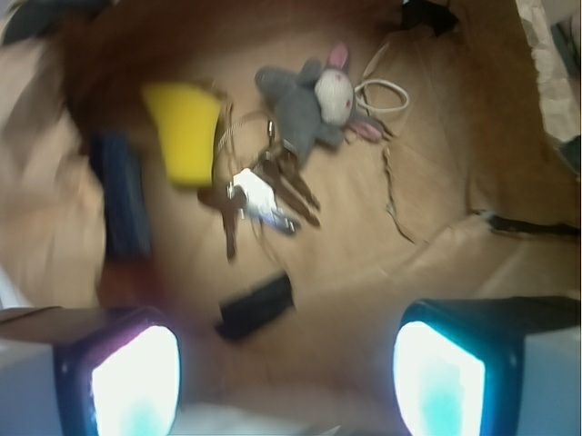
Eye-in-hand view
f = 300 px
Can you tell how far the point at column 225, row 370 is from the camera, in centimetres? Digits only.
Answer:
19.6
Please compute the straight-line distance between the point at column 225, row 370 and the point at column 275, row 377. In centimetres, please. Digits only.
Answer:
3.4
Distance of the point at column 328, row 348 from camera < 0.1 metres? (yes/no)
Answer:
no
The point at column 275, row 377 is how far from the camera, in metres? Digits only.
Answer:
0.199
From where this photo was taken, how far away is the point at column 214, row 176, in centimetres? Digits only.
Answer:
19.2
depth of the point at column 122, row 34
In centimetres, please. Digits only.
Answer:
15.0
